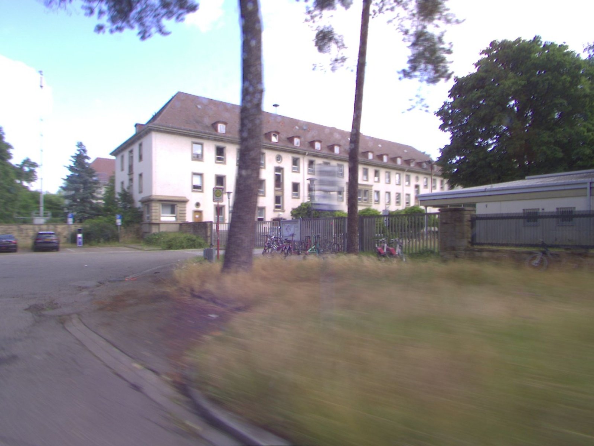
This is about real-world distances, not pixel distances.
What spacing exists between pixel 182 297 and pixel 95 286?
4.67m

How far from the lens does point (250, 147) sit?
31.9ft

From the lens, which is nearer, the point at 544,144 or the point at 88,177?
the point at 544,144

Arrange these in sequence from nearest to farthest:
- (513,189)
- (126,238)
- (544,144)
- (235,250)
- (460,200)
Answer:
(235,250) < (513,189) < (460,200) < (544,144) < (126,238)

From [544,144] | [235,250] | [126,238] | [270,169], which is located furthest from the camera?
[270,169]

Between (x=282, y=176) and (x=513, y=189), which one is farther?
(x=282, y=176)

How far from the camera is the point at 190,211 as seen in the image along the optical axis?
4126cm

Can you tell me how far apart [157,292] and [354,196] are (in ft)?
37.3

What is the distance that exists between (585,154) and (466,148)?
8.52 meters

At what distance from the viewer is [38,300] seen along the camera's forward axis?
8.62 m

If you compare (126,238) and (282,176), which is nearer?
(126,238)

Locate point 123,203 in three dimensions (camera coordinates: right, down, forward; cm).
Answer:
(-2074, -226, 4242)

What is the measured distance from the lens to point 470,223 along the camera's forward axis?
15796mm

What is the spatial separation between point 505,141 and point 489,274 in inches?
1089

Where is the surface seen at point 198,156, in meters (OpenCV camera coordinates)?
(-12.20, -7.88, 44.22)

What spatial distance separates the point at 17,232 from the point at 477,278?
3958 centimetres

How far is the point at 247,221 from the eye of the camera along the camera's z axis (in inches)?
378

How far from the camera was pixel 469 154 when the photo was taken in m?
33.3

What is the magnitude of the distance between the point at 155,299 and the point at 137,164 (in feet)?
130

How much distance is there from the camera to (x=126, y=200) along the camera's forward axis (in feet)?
140

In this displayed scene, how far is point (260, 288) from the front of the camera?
23.5ft

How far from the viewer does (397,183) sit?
218 ft

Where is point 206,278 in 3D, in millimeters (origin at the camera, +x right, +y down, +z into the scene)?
(-2275, 1316, 8933)
